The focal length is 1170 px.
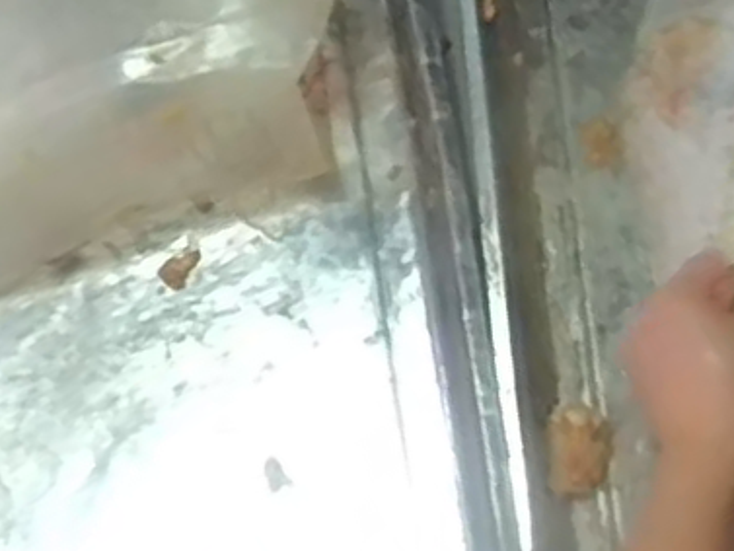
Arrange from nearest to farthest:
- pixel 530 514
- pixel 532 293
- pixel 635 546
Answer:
pixel 635 546, pixel 530 514, pixel 532 293

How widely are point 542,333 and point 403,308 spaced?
0.083 meters

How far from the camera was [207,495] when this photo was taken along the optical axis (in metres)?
0.700

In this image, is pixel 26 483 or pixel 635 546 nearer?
pixel 635 546

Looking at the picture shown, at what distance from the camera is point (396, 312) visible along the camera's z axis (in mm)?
696

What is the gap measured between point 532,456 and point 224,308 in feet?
0.689

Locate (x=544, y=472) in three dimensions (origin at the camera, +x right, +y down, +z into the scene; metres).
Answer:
(0.098, 0.109, 0.642)

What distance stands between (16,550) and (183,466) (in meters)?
0.098

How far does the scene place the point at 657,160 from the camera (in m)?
0.671

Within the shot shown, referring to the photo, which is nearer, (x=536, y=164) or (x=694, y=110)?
(x=694, y=110)

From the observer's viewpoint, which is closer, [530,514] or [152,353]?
[530,514]

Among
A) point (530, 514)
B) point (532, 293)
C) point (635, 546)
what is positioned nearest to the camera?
point (635, 546)

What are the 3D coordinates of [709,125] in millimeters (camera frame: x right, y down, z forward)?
(192, -84, 635)

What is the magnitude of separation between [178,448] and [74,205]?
0.150 meters

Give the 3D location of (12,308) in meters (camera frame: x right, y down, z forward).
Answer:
(-0.203, 0.018, 0.742)

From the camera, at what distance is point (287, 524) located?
68.6 cm

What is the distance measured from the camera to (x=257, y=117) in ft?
2.191

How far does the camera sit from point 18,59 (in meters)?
0.682

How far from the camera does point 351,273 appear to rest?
71.2 centimetres

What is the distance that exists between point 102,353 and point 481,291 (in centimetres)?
23.1

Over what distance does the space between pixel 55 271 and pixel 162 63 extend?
0.160 meters

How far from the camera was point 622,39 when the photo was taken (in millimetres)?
732

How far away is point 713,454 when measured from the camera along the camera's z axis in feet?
1.638
